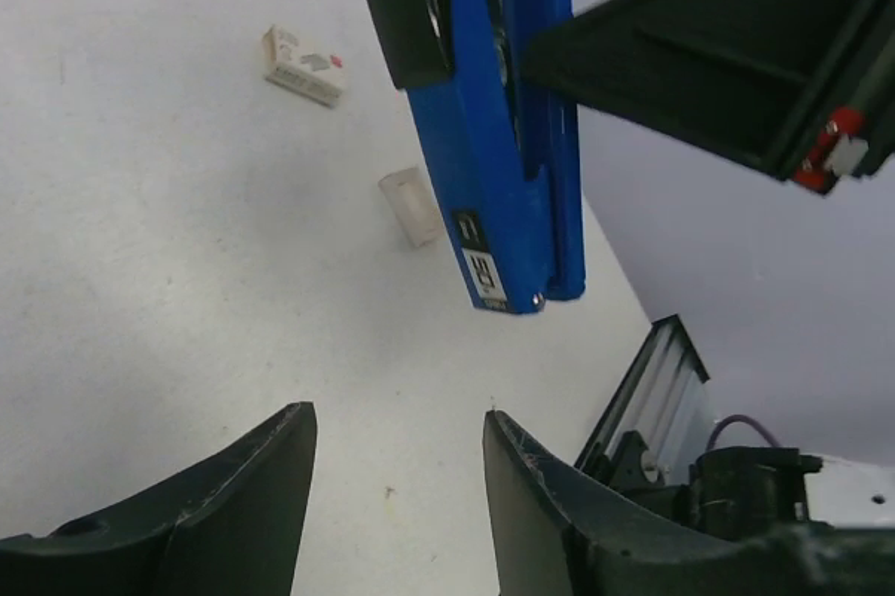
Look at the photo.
The white box seen at (308, 72): left or right of the hand?
=> left
What depth does the camera see the white box seen at (308, 72) at, in centimetres?
=> 35.9 cm
